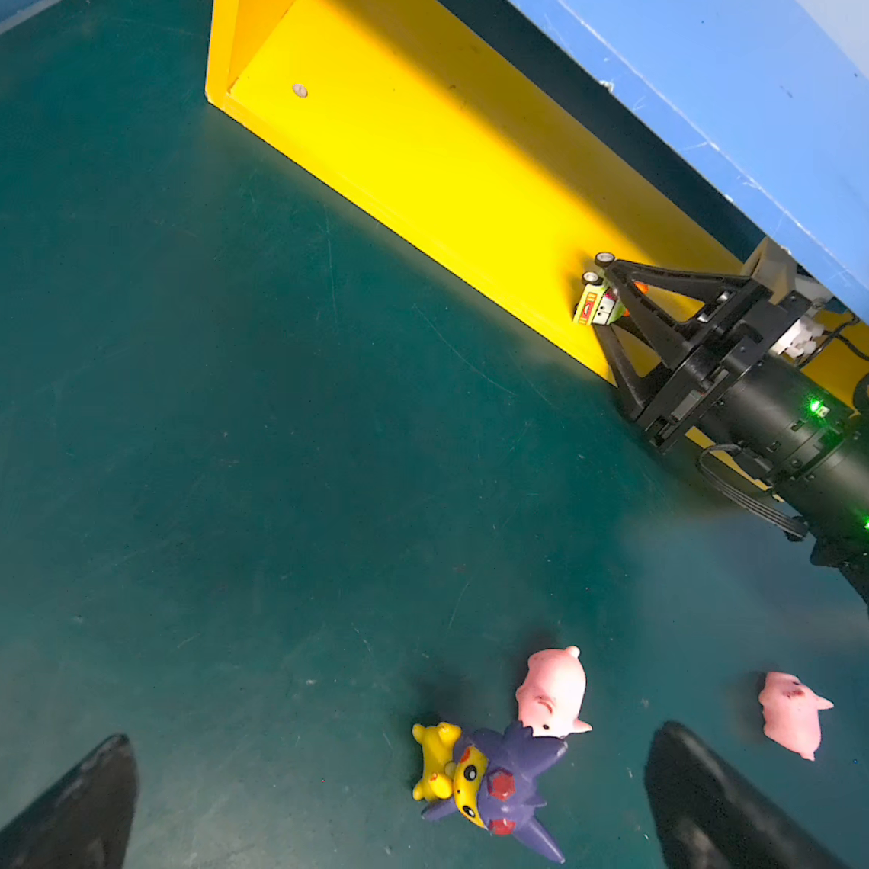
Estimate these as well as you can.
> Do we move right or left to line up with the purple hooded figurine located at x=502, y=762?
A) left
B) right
B
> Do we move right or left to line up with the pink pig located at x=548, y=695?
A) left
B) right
B
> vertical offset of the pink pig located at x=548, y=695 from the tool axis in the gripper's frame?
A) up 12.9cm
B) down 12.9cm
B
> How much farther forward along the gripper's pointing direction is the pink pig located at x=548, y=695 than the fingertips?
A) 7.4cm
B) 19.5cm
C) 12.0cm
C
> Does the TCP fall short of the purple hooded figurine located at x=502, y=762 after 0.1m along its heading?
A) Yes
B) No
B
